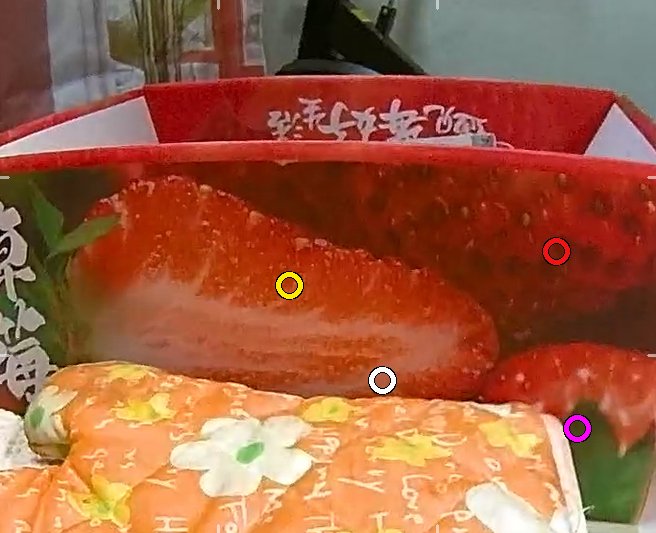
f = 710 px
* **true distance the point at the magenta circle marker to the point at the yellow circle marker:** 10.5cm
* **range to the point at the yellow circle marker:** 23.0cm
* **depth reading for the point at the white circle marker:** 23.3cm
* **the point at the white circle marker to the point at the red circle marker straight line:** 7.1cm
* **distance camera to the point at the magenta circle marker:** 22.0cm
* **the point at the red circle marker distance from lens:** 20.3cm
